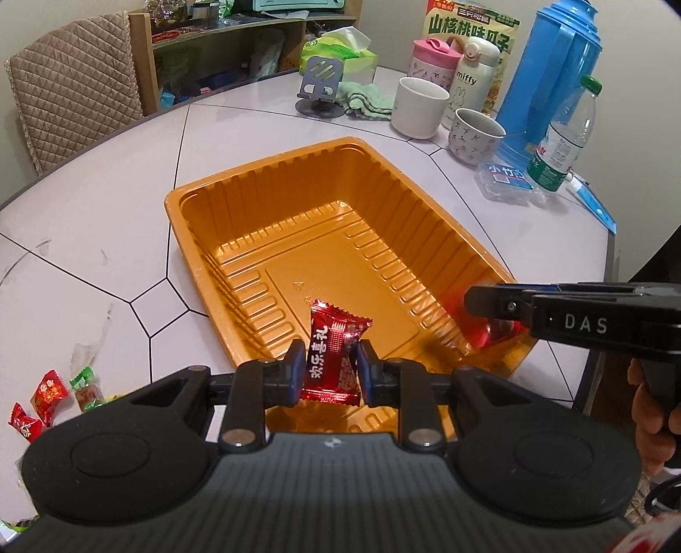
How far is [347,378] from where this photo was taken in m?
0.148

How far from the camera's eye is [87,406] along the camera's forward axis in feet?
0.578

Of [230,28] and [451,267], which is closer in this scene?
[451,267]

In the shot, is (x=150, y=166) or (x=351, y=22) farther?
(x=351, y=22)

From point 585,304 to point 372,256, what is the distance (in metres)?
0.230

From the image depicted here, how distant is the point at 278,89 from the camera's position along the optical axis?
1.782 feet

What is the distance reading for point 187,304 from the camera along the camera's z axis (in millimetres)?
261

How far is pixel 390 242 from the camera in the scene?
1.052 feet

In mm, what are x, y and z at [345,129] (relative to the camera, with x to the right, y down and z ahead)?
(20, -219, 468)

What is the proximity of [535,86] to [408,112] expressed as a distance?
22.4 cm

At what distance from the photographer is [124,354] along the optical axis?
8.78 inches

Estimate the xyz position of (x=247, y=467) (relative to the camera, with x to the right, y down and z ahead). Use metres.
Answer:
(-0.016, 0.038, 0.051)

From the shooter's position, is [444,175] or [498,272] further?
[444,175]

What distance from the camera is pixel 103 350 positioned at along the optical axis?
0.220m

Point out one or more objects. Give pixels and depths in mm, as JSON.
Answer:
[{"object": "orange tray", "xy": [183, 204], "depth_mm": 246}]

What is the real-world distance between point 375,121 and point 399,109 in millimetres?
60

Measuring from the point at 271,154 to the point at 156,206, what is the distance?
16.8cm

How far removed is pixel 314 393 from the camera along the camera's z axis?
143mm
